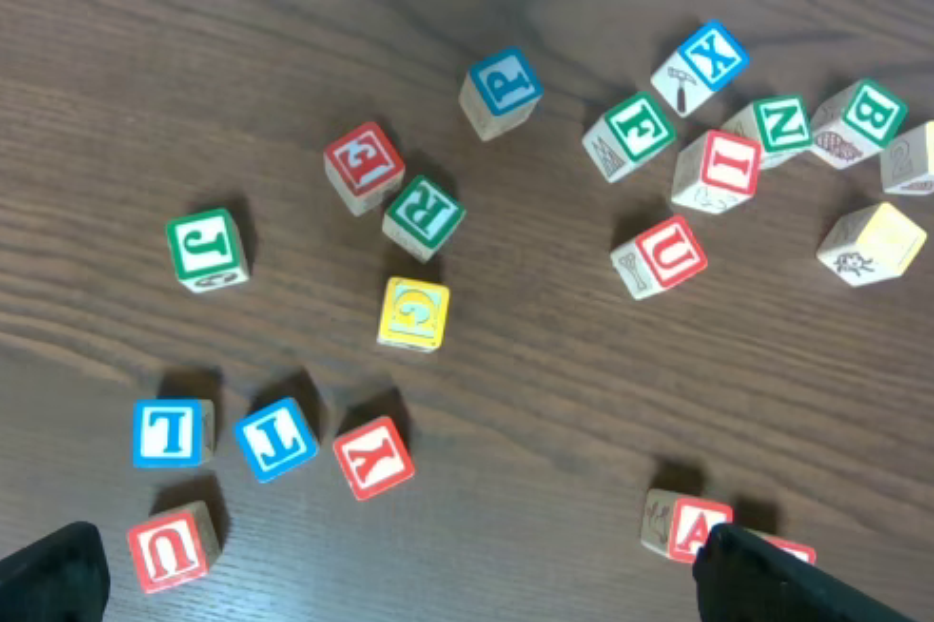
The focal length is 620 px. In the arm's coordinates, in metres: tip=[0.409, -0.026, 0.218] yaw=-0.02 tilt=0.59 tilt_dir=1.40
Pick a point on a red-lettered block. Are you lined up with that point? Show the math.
Red-lettered block: at (373, 455)
Spot straight below the gripper: (351, 467)
Gap right in the picture ≈ 0.010 m
Gap up in the picture ≈ 0.005 m
Picture right, in the arm's axes = (cos(yaw), sin(yaw)) = (cos(-0.02), sin(-0.02)) = (1.000, -0.020)
Picture up, in the arm's axes = (-sin(yaw), cos(yaw)) = (0.020, 1.000)
Move = gap right · picture right + gap up · picture up = 0.010 · (1.000, -0.020) + 0.005 · (0.020, 1.000) = (0.010, 0.005) m
Goal = tip + move = (0.409, -0.026) + (0.010, 0.005) = (0.419, -0.021) m
Distance to move = √(0.010² + 0.005²) = 0.011 m
Lined up (within 0.02 m)? 0.011 < 0.02, so yes
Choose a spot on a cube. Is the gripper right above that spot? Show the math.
Cube: at (872, 246)
Spot straight below the gripper: (351, 467)
Gap right in the picture ≈ 0.266 m
Gap up in the picture ≈ 0.112 m
Picture right, in the arm's axes = (cos(yaw), sin(yaw)) = (cos(-0.02), sin(-0.02)) = (1.000, -0.020)
Picture up, in the arm's axes = (-sin(yaw), cos(yaw)) = (0.020, 1.000)
Move = gap right · picture right + gap up · picture up = 0.266 · (1.000, -0.020) + 0.112 · (0.020, 1.000) = (0.268, 0.107) m
Goal = tip + move = (0.409, -0.026) + (0.268, 0.107) = (0.677, 0.081) m
Distance to move = √(0.268² + 0.107²) = 0.289 m
Lined up (within 0.02 m)? 0.289 ≥ 0.02, so no
